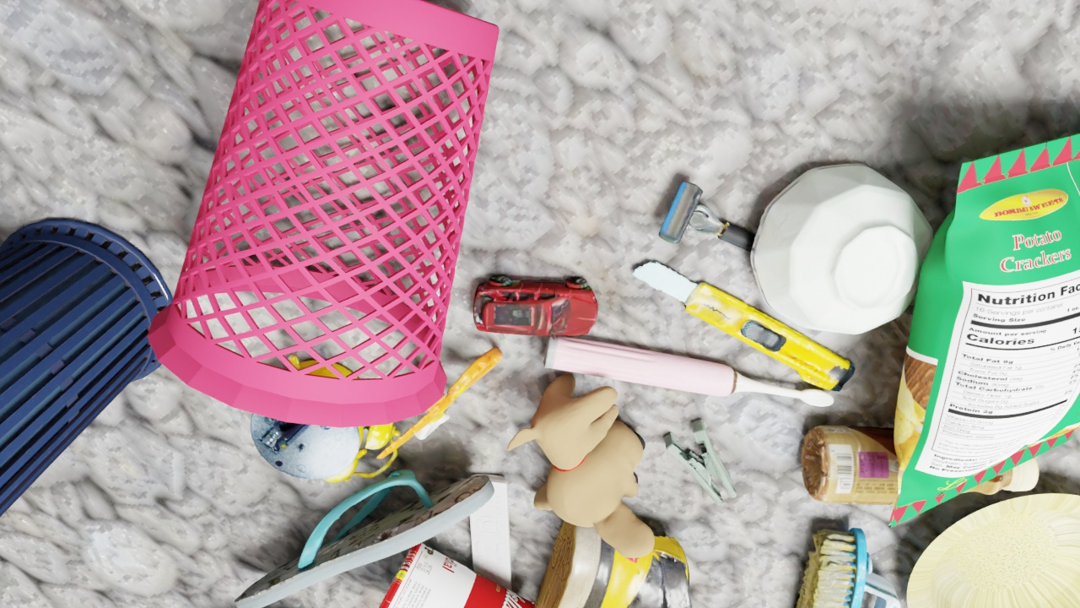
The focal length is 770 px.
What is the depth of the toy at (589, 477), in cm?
58.7
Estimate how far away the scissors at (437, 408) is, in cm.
57.0
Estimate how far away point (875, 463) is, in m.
0.565
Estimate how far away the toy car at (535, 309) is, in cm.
56.3
